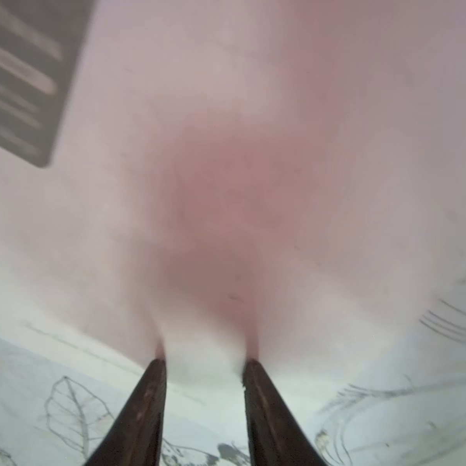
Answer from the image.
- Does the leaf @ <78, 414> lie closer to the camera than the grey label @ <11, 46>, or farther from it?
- Farther.
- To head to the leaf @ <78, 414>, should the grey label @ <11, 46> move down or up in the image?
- Down.
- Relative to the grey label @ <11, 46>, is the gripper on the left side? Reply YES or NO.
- NO.
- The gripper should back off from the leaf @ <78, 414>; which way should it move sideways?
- Right.
